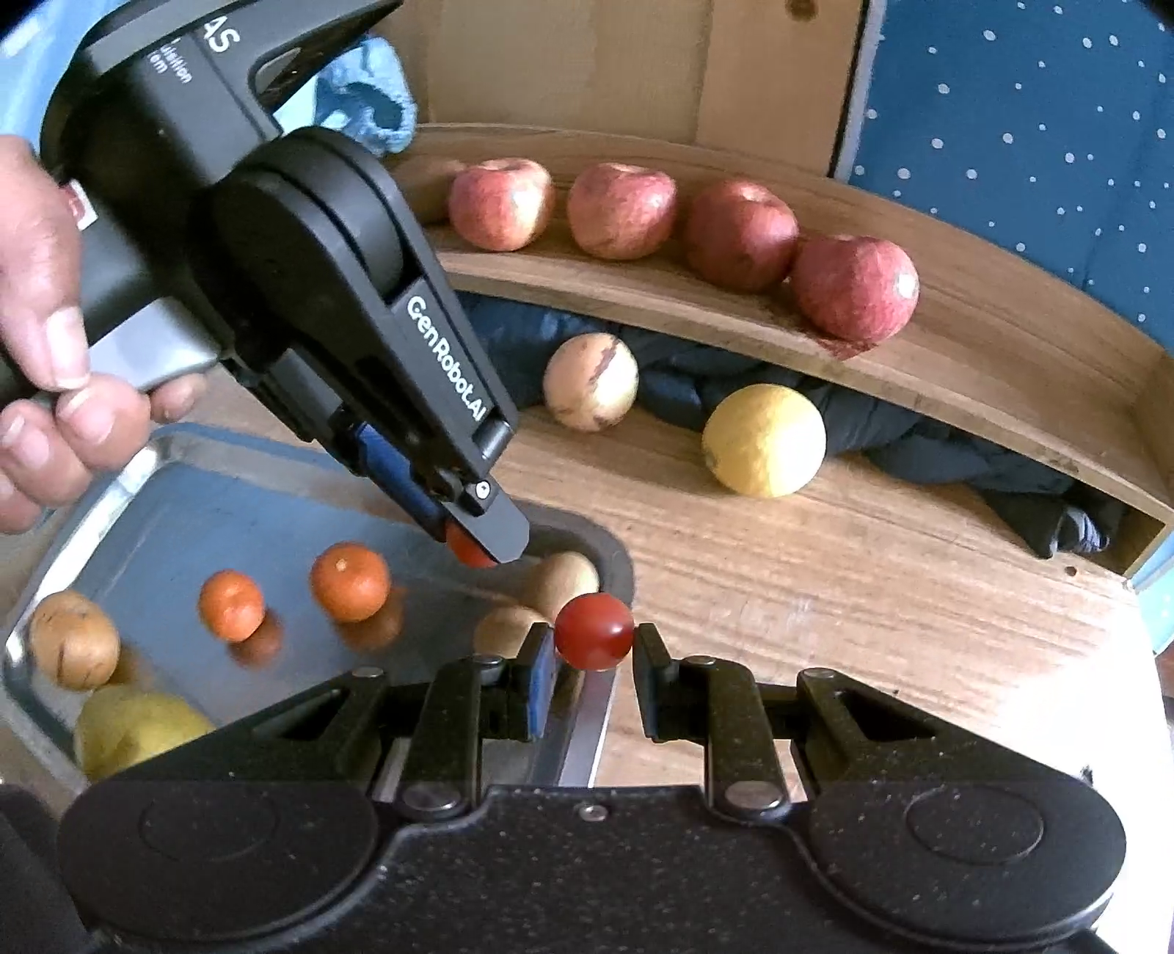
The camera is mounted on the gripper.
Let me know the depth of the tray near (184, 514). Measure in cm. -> Approximately 23.7 cm.
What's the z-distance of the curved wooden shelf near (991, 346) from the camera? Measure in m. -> Approximately 0.288 m.
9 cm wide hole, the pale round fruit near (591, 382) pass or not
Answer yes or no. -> Yes.
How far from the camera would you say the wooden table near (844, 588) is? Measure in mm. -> Approximately 241 mm.
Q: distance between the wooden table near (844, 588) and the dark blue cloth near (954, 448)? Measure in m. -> Approximately 0.124 m.
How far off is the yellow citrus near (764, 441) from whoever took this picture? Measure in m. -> Approximately 0.242 m.
